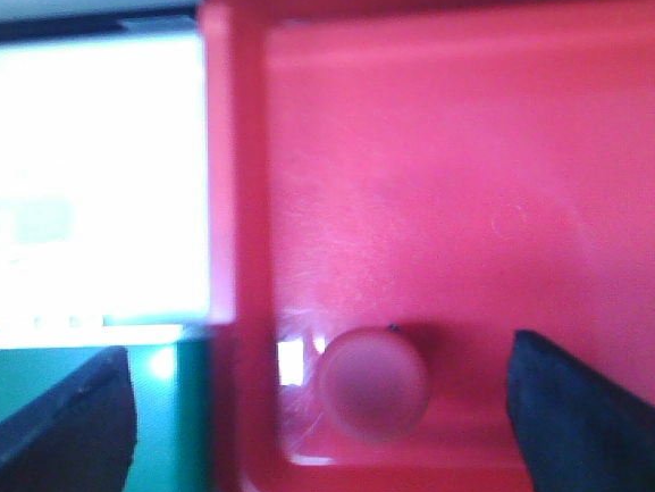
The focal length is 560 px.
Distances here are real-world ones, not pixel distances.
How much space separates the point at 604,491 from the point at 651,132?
0.221 metres

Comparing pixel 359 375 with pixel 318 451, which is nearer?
pixel 359 375

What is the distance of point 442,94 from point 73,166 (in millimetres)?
187

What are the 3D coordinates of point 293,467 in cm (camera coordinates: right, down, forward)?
(-1.5, 9.8, 25.1)

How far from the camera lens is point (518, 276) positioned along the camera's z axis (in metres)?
0.255

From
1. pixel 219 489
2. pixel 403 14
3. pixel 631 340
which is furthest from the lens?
pixel 403 14

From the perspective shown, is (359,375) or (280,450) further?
(280,450)

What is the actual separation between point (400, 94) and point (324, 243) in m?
0.081

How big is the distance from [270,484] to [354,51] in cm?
20.1

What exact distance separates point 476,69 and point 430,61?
0.022 metres

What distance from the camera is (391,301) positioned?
0.259 m

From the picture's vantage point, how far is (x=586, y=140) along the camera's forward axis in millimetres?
259

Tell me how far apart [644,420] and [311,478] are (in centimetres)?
18.9

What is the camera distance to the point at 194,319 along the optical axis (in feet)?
0.876

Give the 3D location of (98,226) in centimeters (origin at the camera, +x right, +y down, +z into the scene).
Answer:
(-11.4, -1.0, 27.6)

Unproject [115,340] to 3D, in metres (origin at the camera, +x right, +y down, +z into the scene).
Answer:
(-0.075, 0.033, 0.197)

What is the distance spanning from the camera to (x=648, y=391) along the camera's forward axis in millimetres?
244

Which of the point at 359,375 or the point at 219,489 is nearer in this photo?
the point at 359,375

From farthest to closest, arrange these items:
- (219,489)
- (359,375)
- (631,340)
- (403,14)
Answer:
(403,14) > (631,340) > (219,489) > (359,375)

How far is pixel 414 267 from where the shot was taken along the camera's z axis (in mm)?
260

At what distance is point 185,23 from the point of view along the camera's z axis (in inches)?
11.17

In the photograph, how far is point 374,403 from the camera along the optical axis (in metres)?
0.177

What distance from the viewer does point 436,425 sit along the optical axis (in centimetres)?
25.1
